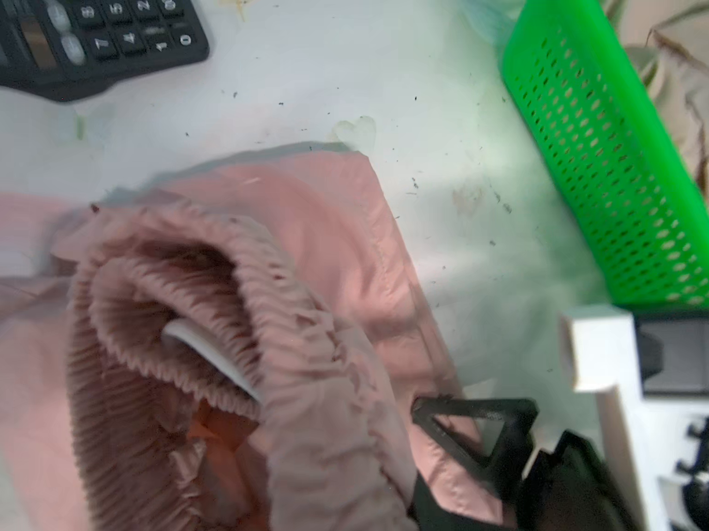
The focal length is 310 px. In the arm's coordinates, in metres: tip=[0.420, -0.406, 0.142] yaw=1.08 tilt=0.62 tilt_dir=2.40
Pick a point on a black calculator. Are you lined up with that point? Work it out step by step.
Black calculator: pixel (52, 49)
Where the gripper would land if it went straight down: (323, 403)
Gap right in the image ≈ -0.168 m
Gap up in the image ≈ 0.208 m
Image right, in the arm's axes = (cos(yaw), sin(yaw)) = (cos(1.08), sin(1.08)) = (0.471, 0.882)
Image up, in the arm's axes = (-sin(yaw), cos(yaw)) = (-0.882, 0.471)
Move = gap right * image right + gap up * image up = -0.168 * (0.471, 0.882) + 0.208 * (-0.882, 0.471) = (-0.263, -0.050) m
New position = tip + move = (0.420, -0.406) + (-0.263, -0.050) = (0.157, -0.456) m
Distance to move = sqrt((-0.263)^2 + (-0.050)^2) = 0.268 m
Lined up (within 0.02 m)? 0.268 >= 0.02, so no
